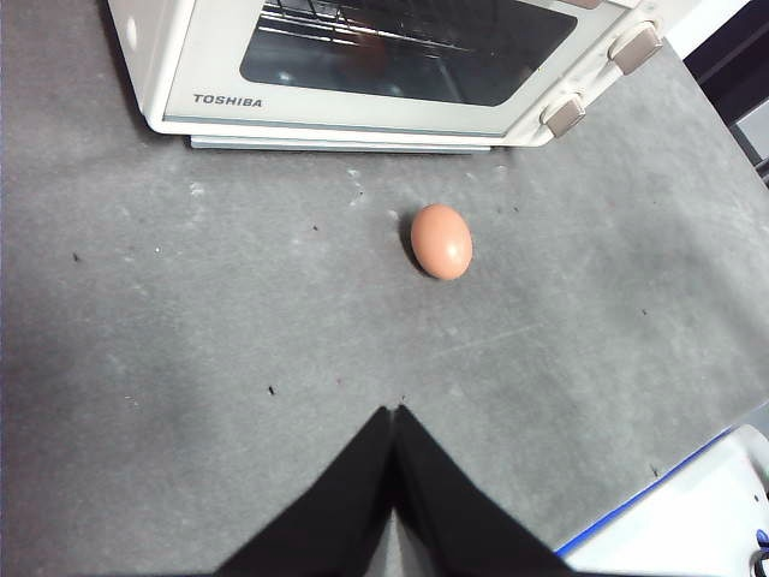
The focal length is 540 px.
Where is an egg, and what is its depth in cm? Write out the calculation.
Location: (441, 241)
Edges: (441, 204), (441, 279)
Apparent size = 279 - 204 = 75 px
Actual size ≈ 5.6 cm
Depth = focal length * actual size / apparent size = 540 * 5.6 / 75 = 40.3 cm
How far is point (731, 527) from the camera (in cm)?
45.6
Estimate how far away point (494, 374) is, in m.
0.402
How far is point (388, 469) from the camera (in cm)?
10.5
